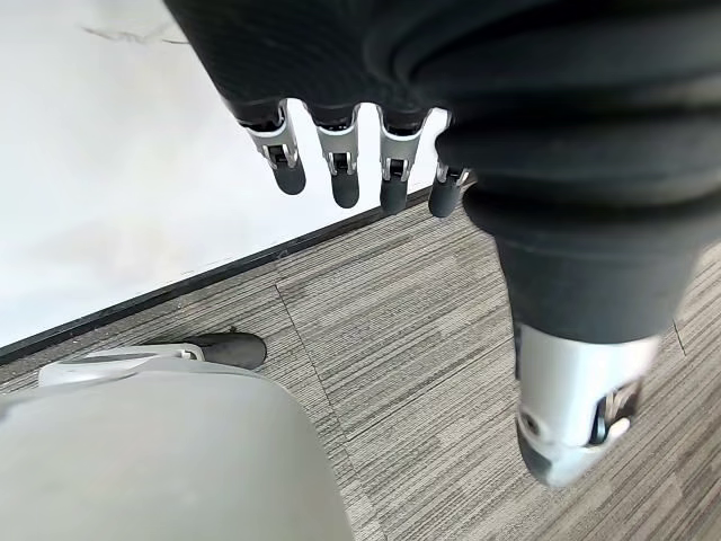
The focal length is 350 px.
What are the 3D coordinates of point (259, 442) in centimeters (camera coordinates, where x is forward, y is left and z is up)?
(17.1, 5.2, -7.4)

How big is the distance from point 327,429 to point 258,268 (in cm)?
29.7

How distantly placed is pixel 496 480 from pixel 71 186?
800 mm

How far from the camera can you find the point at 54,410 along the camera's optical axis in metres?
0.162

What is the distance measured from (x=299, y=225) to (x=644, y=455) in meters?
0.983

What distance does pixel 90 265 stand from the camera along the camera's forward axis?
37.1 cm

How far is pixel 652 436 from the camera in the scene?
2.893 feet

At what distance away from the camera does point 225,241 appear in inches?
18.14

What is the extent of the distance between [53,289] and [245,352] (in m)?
0.242

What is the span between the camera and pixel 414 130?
143 mm

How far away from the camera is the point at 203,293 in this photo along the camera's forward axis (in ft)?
1.822

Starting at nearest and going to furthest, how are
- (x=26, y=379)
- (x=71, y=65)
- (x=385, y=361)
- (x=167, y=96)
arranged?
(x=71, y=65)
(x=167, y=96)
(x=26, y=379)
(x=385, y=361)

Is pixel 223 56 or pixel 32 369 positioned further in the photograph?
pixel 32 369

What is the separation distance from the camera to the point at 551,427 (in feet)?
0.205

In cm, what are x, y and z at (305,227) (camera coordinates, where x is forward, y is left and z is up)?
(54.8, 9.6, 9.6)

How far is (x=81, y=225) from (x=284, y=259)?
31.2cm

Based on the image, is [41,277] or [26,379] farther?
[26,379]

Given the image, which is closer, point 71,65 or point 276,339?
point 71,65

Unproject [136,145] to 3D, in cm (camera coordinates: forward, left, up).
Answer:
(26.4, 17.1, 10.6)

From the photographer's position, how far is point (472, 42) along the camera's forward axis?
0.144 ft

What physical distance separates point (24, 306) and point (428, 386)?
59.3cm

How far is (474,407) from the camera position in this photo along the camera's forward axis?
0.710m

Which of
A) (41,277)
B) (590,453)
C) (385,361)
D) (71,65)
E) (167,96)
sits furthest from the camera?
(385,361)
